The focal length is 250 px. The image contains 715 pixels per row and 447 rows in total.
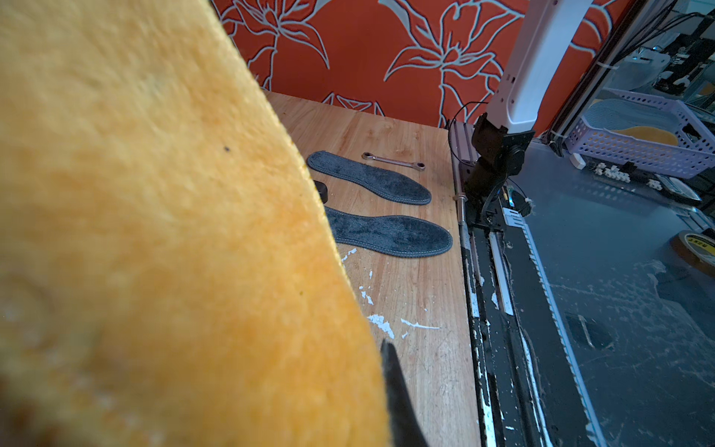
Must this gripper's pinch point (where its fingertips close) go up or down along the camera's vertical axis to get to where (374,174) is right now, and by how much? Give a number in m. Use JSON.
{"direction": "up", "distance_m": 0.128}

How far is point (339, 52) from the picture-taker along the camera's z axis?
0.688m

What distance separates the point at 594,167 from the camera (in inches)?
24.87

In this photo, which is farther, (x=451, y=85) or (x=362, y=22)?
(x=451, y=85)

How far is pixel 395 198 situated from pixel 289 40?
0.551 meters

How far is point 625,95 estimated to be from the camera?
0.752m

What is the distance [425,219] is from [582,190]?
413mm

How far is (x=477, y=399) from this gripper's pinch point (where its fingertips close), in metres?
0.262

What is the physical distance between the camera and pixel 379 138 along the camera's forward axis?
61.8cm

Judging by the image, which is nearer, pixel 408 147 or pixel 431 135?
pixel 408 147

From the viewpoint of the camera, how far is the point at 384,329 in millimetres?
311

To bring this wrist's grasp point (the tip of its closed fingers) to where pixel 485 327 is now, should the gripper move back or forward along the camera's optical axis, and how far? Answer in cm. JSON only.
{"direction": "forward", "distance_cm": 23.6}

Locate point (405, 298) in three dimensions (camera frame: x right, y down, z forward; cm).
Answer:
(6.0, 10.5, 34.3)

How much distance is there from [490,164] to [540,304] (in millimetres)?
217

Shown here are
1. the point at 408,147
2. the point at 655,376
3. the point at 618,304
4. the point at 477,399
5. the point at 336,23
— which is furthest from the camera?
the point at 336,23

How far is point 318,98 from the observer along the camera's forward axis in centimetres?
77.9

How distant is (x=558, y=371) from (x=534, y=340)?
0.036 m

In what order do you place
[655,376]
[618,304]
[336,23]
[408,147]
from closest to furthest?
[655,376] → [618,304] → [408,147] → [336,23]

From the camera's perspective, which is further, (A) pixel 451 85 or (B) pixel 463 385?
(A) pixel 451 85

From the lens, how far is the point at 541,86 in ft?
1.141

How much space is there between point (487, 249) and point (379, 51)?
54.6 centimetres

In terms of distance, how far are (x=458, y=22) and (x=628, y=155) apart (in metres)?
0.531

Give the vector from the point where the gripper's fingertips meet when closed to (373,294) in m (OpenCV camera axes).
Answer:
(0.016, 0.050, 0.246)

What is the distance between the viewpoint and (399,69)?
681 mm

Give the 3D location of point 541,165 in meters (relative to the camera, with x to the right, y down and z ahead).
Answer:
(0.447, -0.116, 0.624)

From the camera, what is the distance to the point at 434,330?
318 mm

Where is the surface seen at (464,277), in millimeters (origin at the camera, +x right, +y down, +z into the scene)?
(157, 88, 383)
